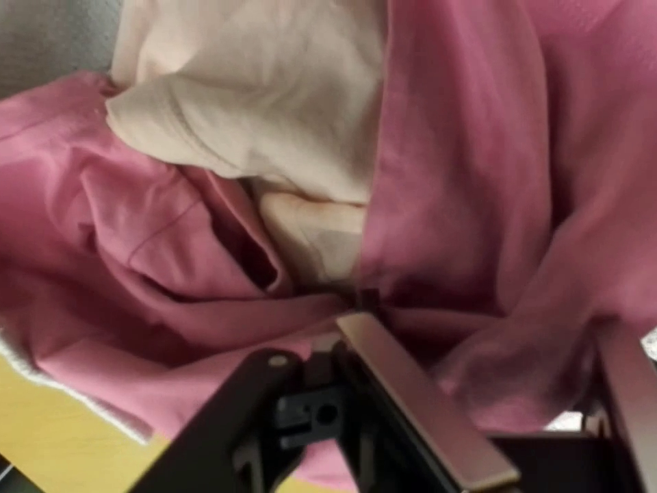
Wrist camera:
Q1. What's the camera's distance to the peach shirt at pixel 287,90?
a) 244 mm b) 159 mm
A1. b

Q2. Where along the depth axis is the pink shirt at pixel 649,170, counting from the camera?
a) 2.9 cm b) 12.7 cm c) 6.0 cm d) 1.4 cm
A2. b

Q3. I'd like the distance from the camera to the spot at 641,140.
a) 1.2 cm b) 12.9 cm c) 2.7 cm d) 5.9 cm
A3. b

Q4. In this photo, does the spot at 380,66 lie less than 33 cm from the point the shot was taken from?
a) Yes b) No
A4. a

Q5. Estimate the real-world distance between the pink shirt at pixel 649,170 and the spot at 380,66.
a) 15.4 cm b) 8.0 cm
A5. b

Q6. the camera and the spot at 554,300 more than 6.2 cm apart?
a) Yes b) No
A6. a

